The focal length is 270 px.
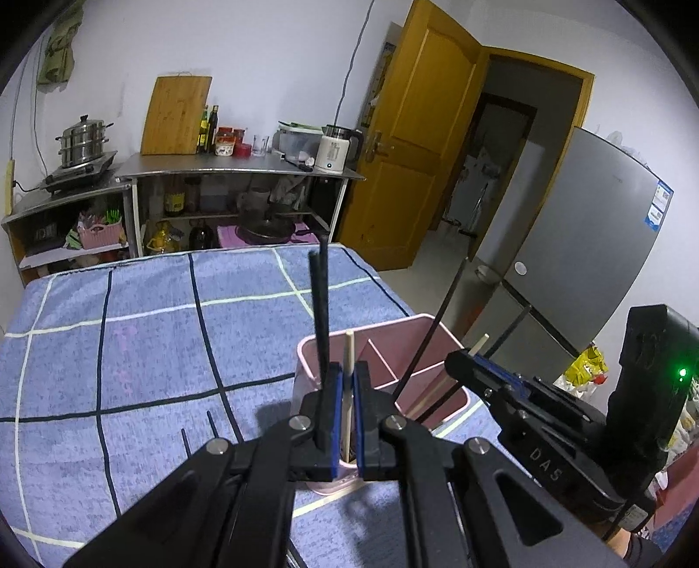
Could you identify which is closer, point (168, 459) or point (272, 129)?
point (168, 459)

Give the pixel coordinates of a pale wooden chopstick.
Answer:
(348, 349)

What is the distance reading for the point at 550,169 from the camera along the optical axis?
1821 mm

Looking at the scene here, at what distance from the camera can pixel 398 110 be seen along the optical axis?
3.927 ft

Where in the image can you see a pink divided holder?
[439, 330]

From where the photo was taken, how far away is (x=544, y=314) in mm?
868

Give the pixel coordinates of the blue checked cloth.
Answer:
[131,349]

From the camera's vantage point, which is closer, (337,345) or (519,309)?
(337,345)

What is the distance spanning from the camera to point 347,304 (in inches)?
18.24

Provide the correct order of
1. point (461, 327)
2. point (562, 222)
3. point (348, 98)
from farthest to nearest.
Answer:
point (461, 327) → point (348, 98) → point (562, 222)

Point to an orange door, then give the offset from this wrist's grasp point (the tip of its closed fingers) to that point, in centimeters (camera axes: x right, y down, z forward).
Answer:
[415,145], offset (43.0, -98.8, 128.8)

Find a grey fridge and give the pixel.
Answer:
(585,261)

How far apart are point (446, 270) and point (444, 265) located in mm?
107

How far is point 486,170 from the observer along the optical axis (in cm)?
320.6

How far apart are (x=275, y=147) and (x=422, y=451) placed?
5.331ft

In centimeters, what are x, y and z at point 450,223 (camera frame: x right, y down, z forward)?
(144.6, -106.0, 341.2)

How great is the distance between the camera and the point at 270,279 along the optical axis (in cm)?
46.3

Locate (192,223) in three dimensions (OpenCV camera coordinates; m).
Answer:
(-0.874, -0.434, 1.306)

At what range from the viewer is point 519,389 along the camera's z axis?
132mm

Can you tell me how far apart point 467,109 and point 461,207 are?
7.194 feet

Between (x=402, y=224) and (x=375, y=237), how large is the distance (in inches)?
9.62

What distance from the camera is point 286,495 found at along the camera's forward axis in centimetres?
5.2
